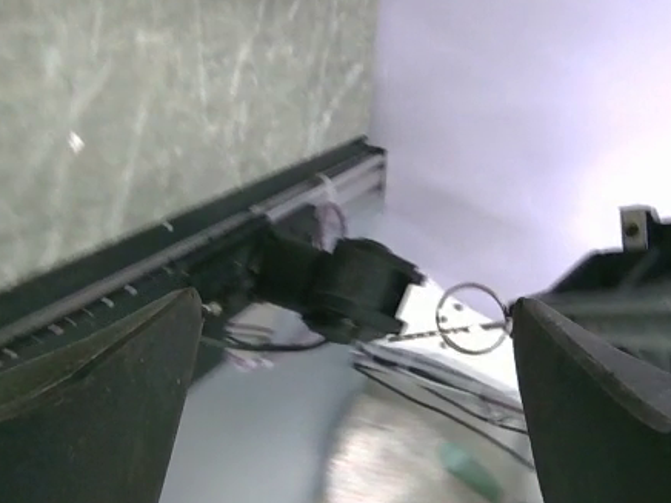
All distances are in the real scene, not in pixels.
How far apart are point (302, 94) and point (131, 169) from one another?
0.22 m

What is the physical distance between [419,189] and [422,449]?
0.38 metres

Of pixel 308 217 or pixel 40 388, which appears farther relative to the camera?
pixel 308 217

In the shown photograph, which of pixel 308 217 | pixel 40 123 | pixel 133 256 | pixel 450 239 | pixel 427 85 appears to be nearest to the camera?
pixel 40 123

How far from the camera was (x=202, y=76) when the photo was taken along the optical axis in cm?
45.1

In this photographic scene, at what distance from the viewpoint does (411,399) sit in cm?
88.4

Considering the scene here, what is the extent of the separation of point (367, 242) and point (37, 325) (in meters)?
0.26

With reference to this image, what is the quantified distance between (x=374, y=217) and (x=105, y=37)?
1.663ft

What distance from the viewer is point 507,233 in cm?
75.5

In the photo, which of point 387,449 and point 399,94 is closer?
point 399,94

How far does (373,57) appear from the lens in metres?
0.71

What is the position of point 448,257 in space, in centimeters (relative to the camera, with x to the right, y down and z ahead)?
(15.4, 0.8, 80.8)

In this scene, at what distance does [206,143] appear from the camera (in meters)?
0.48

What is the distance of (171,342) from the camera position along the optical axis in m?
0.13

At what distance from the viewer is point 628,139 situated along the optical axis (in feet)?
2.11

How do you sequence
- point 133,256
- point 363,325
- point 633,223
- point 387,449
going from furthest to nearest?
point 387,449 > point 363,325 > point 133,256 > point 633,223

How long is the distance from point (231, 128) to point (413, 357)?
0.48 meters

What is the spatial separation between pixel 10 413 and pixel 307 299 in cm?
45.2

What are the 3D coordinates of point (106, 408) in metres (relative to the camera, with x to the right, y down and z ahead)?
(-0.038, 0.026, 0.103)

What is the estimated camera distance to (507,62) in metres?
0.68

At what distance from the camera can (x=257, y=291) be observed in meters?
0.56

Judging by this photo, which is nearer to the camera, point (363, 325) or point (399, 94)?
point (363, 325)

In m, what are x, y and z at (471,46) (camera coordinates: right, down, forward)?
(0.160, -0.241, 0.690)
